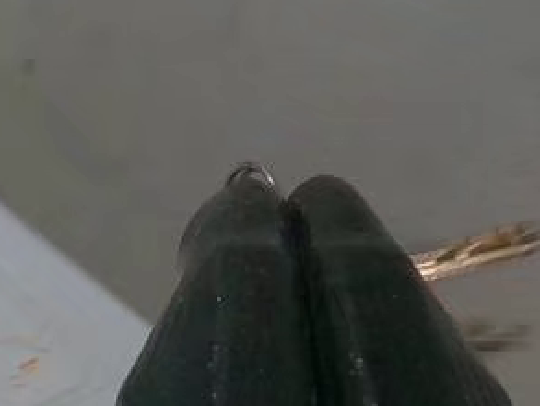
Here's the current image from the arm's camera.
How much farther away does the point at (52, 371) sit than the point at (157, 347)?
Around 0.169 meters
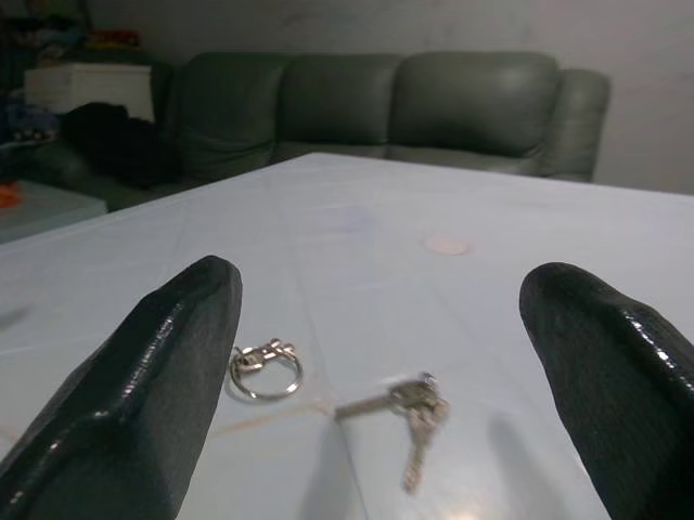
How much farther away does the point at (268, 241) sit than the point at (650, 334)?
Around 0.391 meters
